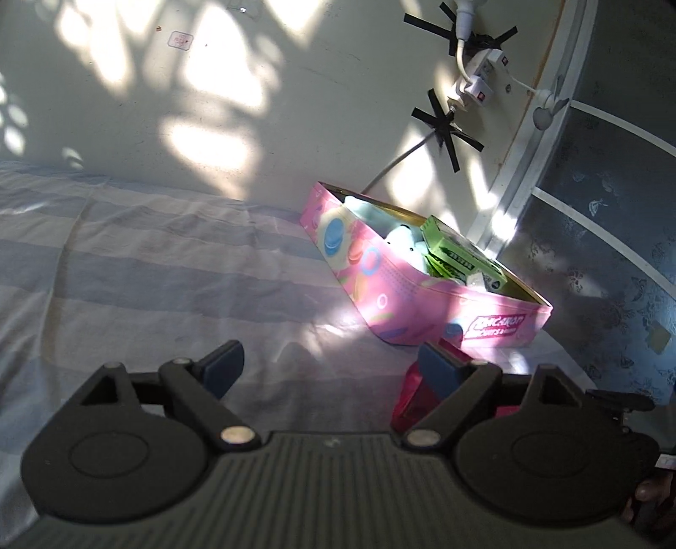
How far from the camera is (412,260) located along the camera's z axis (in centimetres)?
34.7

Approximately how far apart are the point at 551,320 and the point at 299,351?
65.9 centimetres

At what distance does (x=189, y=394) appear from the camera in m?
0.075

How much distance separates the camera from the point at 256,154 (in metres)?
0.456

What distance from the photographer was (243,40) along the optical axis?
0.344m

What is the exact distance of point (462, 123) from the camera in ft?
1.876

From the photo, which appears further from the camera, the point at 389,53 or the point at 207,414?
the point at 389,53

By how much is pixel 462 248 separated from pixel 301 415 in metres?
0.295

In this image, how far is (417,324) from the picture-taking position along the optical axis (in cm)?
26.5

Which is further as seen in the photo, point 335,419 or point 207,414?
point 335,419

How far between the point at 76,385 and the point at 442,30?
686 mm

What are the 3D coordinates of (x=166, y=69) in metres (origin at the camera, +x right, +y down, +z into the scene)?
(-0.225, -0.277, 0.324)

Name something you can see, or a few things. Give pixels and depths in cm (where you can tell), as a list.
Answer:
- power strip [482, 80]: 45.1 cm
- pouch [416, 403]
- dark patterned panel [600, 220]
- striped sheet [148, 262]: 23.1 cm
- taped cable [448, 131]

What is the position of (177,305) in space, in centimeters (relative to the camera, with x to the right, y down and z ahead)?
(-10.9, 2.4, 20.5)

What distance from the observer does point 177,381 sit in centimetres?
8.1

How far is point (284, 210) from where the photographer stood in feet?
1.661

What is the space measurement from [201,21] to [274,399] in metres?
0.459

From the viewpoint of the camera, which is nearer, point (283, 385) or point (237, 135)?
point (283, 385)
